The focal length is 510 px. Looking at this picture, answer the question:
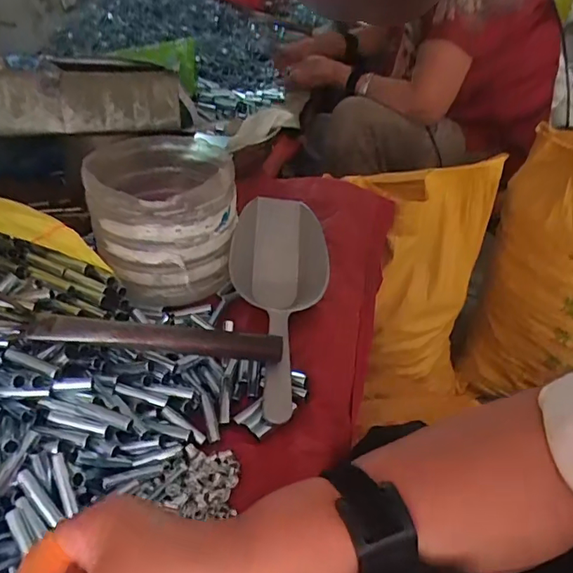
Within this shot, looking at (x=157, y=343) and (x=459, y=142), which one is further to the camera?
(x=459, y=142)

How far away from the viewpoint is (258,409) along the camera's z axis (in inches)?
17.93

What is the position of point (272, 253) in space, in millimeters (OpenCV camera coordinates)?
(-16, -37, 570)

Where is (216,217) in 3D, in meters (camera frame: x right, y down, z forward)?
(-0.071, -0.070, 0.517)

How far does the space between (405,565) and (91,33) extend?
50.27 inches

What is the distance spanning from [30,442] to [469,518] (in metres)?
0.313

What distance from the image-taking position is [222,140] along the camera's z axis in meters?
0.811

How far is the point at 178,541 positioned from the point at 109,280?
0.971ft

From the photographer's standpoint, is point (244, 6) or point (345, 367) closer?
point (345, 367)

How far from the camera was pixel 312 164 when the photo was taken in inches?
40.91

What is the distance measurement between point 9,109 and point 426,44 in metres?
0.655

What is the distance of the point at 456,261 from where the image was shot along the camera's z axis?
850mm

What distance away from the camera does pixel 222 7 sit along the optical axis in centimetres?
114.2

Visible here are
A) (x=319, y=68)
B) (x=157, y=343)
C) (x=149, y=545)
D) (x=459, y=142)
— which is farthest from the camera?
(x=459, y=142)

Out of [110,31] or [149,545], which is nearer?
[149,545]

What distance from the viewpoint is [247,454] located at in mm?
424

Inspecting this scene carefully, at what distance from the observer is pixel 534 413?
12.26 inches

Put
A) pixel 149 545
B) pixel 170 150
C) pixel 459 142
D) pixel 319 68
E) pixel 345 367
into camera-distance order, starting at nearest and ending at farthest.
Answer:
1. pixel 149 545
2. pixel 345 367
3. pixel 170 150
4. pixel 319 68
5. pixel 459 142

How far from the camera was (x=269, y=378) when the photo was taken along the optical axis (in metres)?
0.466

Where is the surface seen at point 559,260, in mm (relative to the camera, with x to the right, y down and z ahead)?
(428, -40, 797)

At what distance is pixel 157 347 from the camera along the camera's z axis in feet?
1.469

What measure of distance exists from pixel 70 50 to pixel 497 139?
1.000 meters

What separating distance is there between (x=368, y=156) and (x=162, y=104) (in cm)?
49.0
